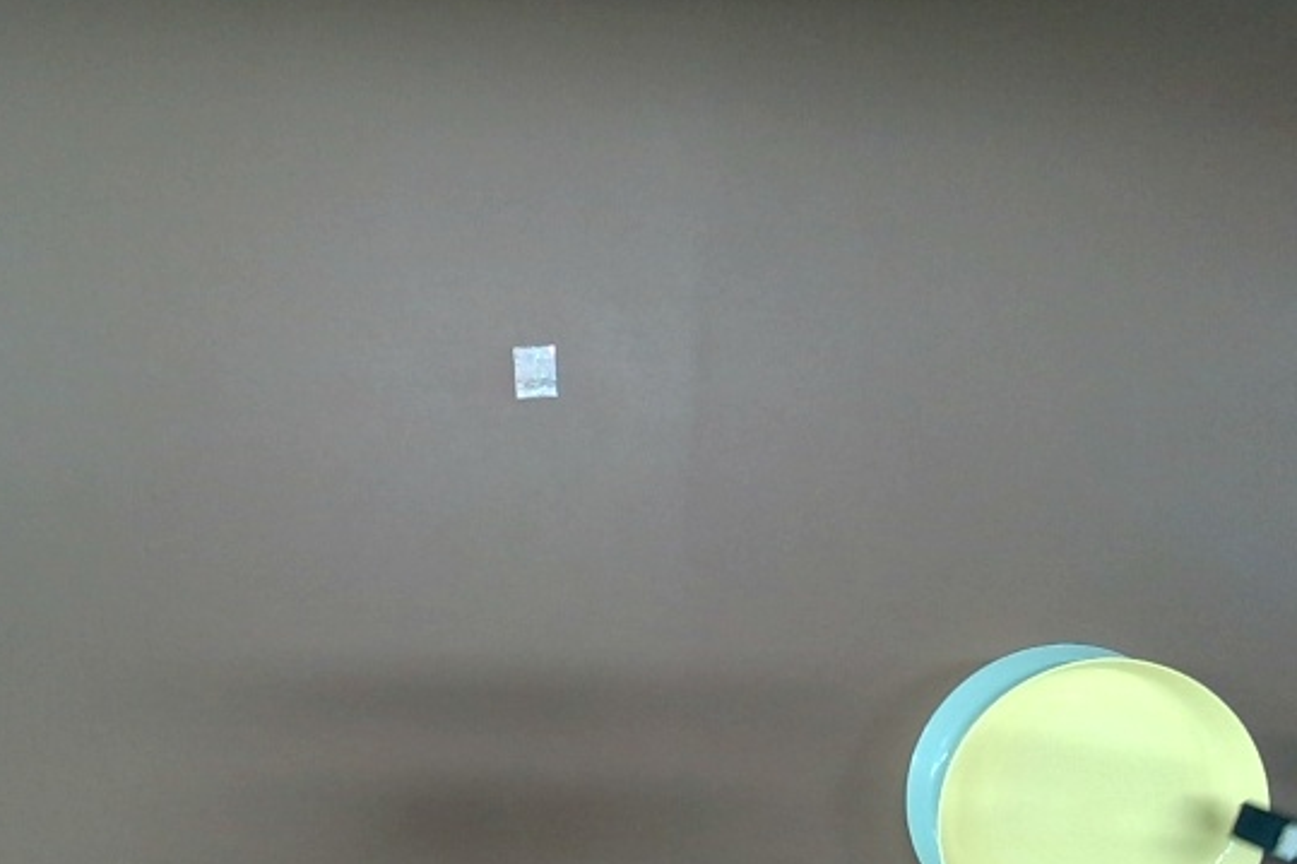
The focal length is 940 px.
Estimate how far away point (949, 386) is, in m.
0.534
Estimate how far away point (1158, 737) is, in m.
0.528
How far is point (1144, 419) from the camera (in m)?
0.533
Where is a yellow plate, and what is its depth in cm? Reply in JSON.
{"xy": [1091, 800], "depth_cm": 53.4}
